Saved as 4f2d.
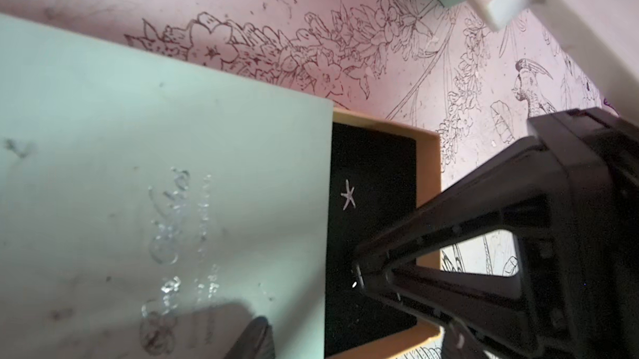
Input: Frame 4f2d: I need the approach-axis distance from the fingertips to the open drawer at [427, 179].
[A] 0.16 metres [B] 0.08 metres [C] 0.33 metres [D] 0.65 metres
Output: [B] 0.08 metres
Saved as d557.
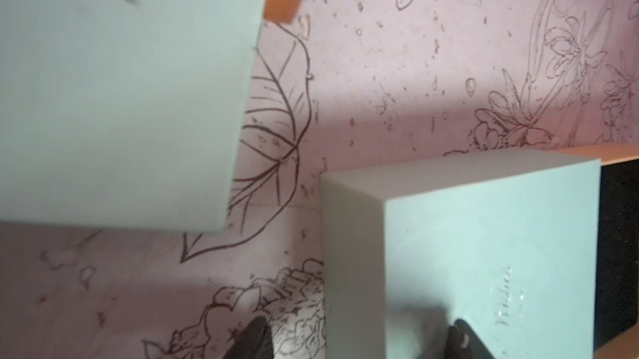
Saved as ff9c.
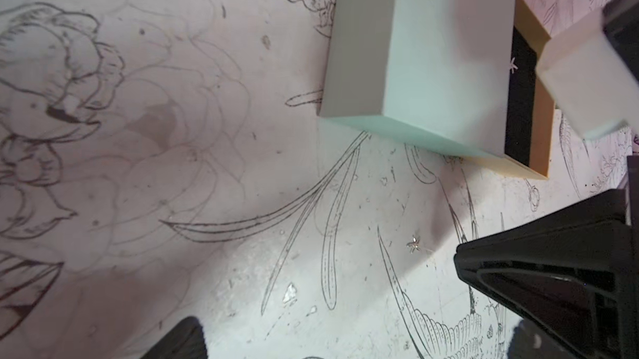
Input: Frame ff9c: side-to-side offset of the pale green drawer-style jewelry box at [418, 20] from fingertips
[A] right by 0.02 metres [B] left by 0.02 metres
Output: [A] right by 0.02 metres
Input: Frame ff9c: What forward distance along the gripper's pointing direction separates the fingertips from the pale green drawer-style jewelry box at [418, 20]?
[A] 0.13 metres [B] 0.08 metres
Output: [B] 0.08 metres
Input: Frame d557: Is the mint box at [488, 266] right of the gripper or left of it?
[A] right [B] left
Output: [A] right
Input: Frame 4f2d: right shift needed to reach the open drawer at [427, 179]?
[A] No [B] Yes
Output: [B] Yes
